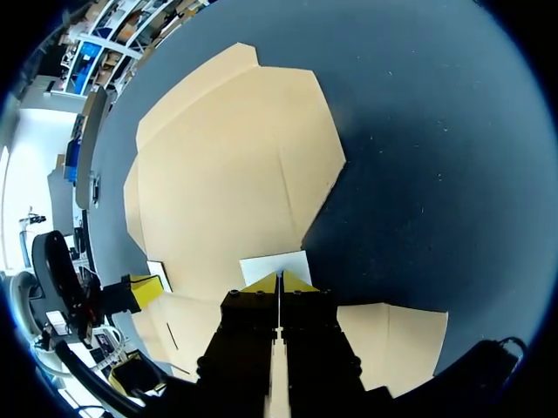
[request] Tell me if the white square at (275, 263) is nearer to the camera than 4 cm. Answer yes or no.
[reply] No
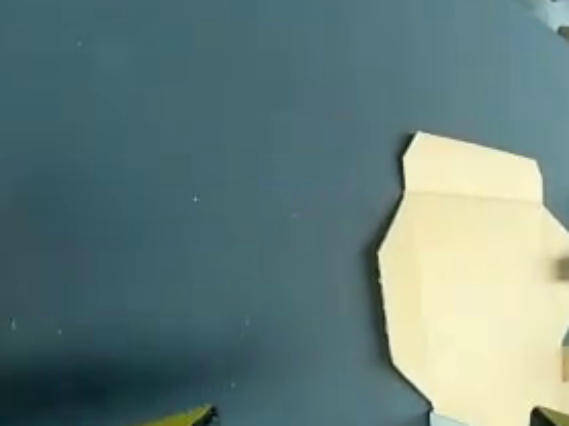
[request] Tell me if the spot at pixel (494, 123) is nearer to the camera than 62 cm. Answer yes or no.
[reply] Yes
